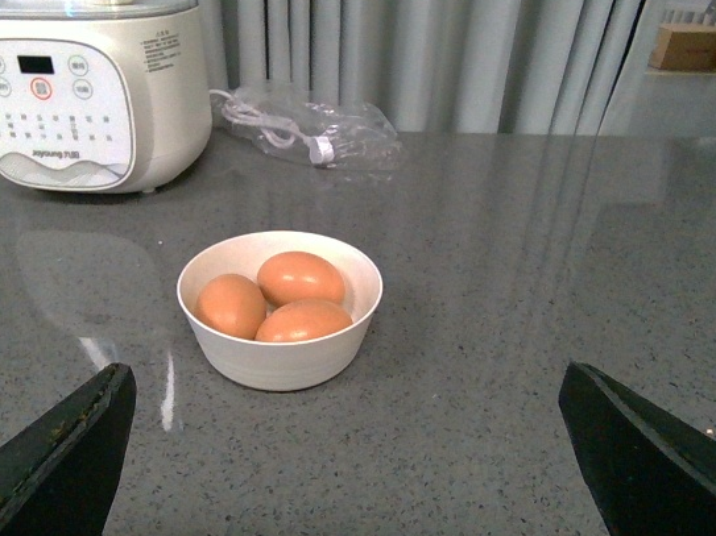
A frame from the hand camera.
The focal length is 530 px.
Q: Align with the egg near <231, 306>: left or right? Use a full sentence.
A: To grasp the egg near <231, 306>, the jaws have to slide left.
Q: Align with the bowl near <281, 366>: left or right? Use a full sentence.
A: To grasp the bowl near <281, 366>, the jaws have to slide left.
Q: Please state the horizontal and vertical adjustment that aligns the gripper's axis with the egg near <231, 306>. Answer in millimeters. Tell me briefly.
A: It's 45 mm to the left and 103 mm down.
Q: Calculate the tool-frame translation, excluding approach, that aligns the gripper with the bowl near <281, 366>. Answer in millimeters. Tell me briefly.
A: Go 16 mm to the left and 116 mm down.
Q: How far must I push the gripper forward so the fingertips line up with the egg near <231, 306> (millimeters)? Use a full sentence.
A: Along the gripper's pointing direction, the egg near <231, 306> lies ahead of the fingertips by 171 mm.
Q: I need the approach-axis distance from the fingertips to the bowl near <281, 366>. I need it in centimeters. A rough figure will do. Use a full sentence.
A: Only counting the approach direction, the bowl near <281, 366> is forward of the fingertip plane by 13 cm.
